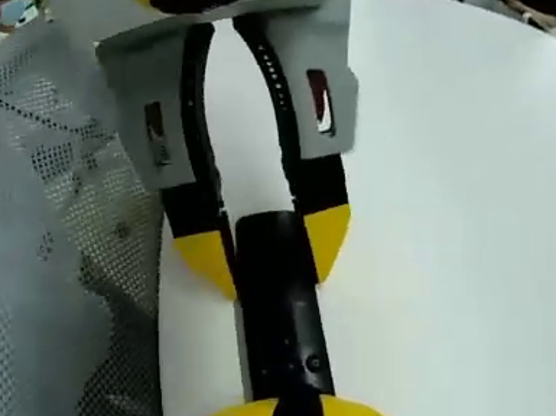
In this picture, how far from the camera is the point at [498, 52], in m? approx. 0.359 meters
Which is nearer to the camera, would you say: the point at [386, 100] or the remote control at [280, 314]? the remote control at [280, 314]
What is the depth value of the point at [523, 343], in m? approx. 0.126 meters
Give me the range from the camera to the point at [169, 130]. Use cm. approx. 11.4 centimeters
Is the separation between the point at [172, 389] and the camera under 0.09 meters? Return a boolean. false
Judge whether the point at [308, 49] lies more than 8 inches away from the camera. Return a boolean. false
